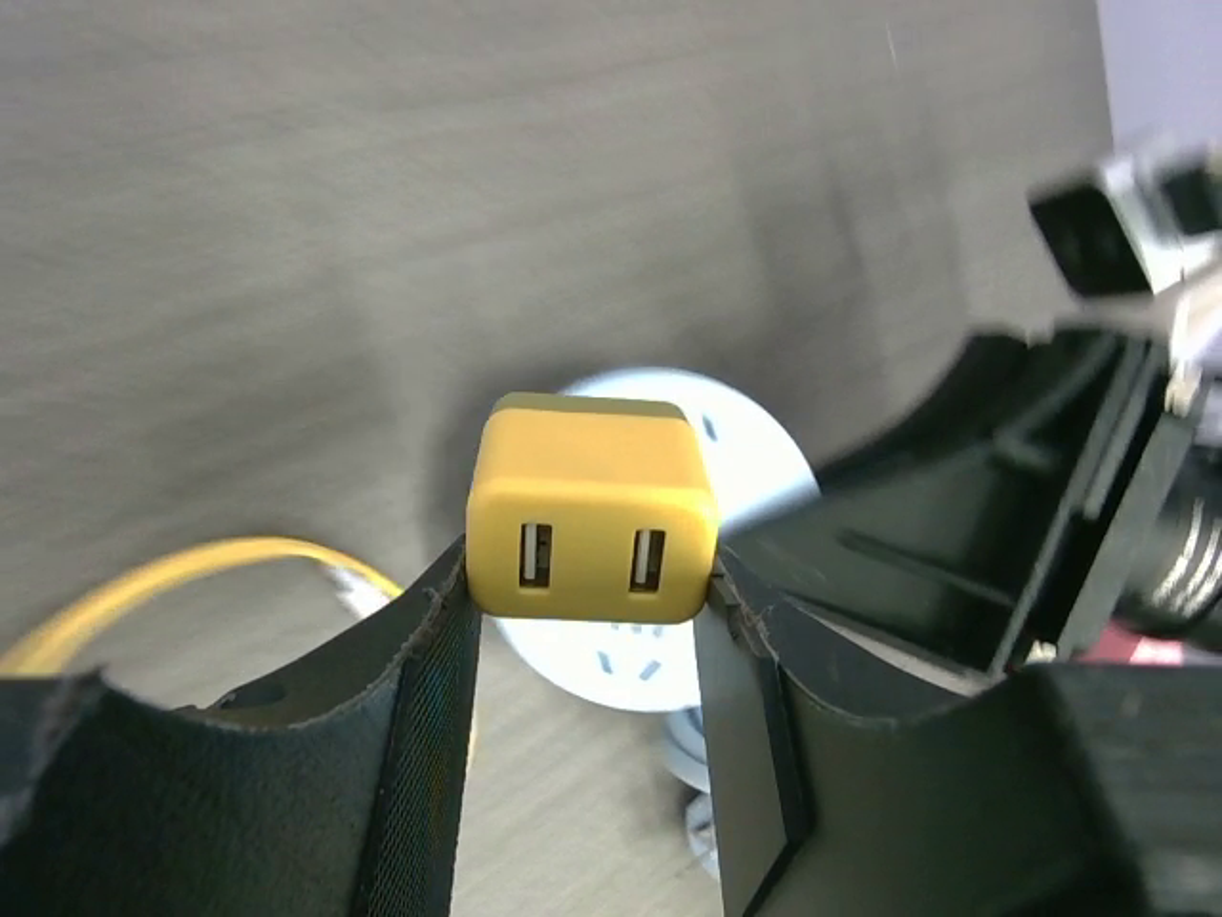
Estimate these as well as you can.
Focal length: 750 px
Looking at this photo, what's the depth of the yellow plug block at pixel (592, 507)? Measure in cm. 12.0
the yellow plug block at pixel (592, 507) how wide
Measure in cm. 4.0
